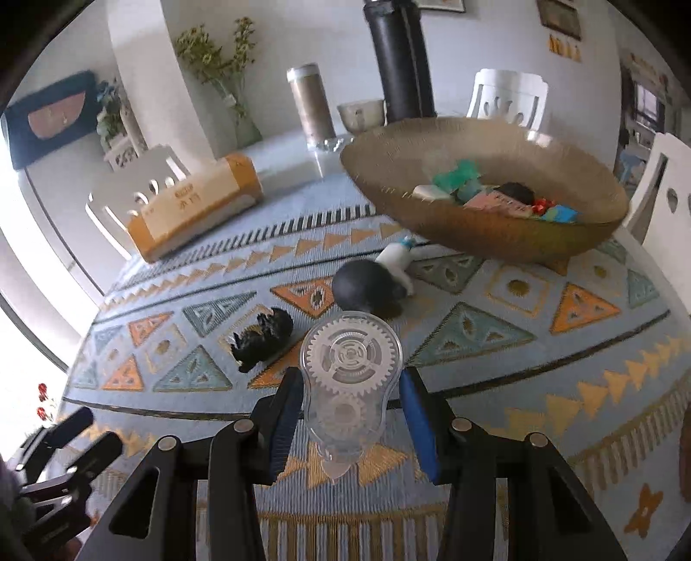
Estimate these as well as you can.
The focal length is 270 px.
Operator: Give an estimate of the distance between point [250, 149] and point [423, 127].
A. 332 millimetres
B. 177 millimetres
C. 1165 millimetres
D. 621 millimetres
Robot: D. 621 millimetres
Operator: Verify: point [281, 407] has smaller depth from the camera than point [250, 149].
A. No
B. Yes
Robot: B. Yes
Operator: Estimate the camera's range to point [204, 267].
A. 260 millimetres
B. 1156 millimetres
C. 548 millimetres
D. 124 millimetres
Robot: A. 260 millimetres
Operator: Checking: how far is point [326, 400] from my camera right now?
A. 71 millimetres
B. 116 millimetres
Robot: B. 116 millimetres
